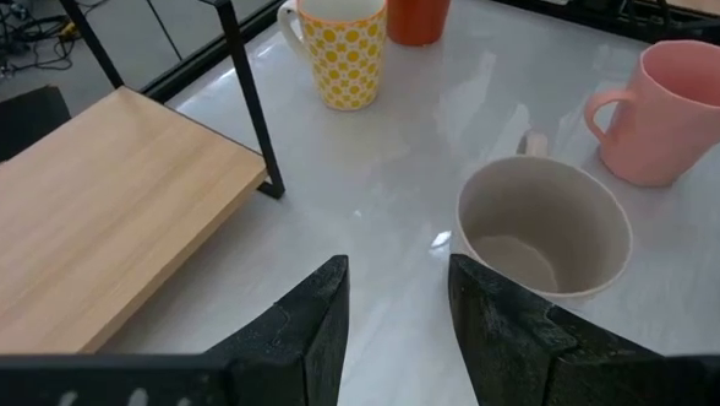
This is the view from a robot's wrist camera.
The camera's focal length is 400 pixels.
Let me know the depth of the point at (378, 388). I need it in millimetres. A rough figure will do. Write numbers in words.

Two hundred sixty-four millimetres

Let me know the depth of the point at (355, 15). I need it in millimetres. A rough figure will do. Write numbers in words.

Three hundred eighty-seven millimetres

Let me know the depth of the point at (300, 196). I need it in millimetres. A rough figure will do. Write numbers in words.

Three hundred sixty-seven millimetres

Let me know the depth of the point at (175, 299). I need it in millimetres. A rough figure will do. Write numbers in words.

Three hundred eight millimetres

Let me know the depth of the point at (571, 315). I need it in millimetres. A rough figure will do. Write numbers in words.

Seventy millimetres

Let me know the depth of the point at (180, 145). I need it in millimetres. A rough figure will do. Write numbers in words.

Three hundred forty-three millimetres

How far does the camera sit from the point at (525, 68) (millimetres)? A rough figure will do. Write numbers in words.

Four hundred seventy-three millimetres

